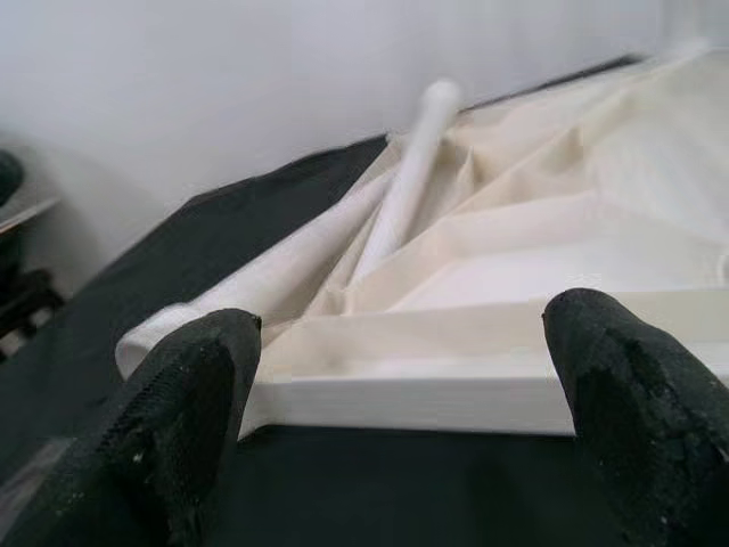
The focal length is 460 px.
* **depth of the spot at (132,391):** 67 mm
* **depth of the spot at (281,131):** 821 mm
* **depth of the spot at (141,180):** 876 mm
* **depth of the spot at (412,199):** 324 mm
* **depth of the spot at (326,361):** 224 mm
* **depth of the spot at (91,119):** 839 mm
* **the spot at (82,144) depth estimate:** 860 mm
